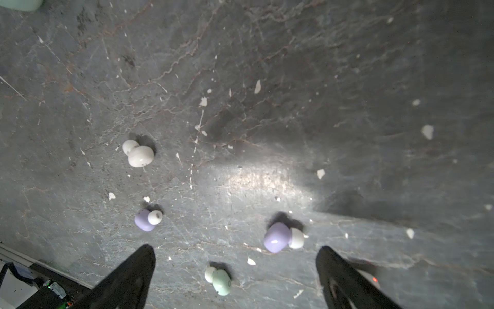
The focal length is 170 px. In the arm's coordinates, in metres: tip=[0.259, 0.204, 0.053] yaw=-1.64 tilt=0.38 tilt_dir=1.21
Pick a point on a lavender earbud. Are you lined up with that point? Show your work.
Lavender earbud: pixel (280, 237)
Spot straight below the gripper: (254, 206)
Error right in the picture ~ 0.022 m
Error up in the picture ~ -0.012 m
Picture right, in the arm's axes = (cos(yaw), sin(yaw)) = (cos(-1.64), sin(-1.64)) = (-0.069, -0.998)
Picture up, in the arm's axes = (-sin(yaw), cos(yaw)) = (0.998, -0.069)
Move = error right * picture right + error up * picture up = 0.022 * (-0.069, -0.998) + (-0.012) * (0.998, -0.069) = (-0.013, -0.021) m
New position = tip + move = (0.259, 0.204) + (-0.013, -0.021) = (0.246, 0.183) m
Distance to move = sqrt((-0.013)**2 + (-0.021)**2) = 0.025 m
Lined up (within 0.02 m)? 0.025 >= 0.02, so no
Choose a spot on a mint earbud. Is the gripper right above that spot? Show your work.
Mint earbud: pixel (220, 281)
Spot straight below the gripper: (254, 206)
Error right in the picture ~ -0.025 m
Error up in the picture ~ -0.076 m
Picture right, in the arm's axes = (cos(yaw), sin(yaw)) = (cos(-1.64), sin(-1.64)) = (-0.069, -0.998)
Picture up, in the arm's axes = (-sin(yaw), cos(yaw)) = (0.998, -0.069)
Move = error right * picture right + error up * picture up = -0.025 * (-0.069, -0.998) + (-0.076) * (0.998, -0.069) = (-0.074, 0.030) m
New position = tip + move = (0.259, 0.204) + (-0.074, 0.030) = (0.185, 0.234) m
Distance to move = sqrt((-0.074)**2 + 0.030**2) = 0.080 m
Lined up (within 0.02 m)? 0.080 >= 0.02, so no
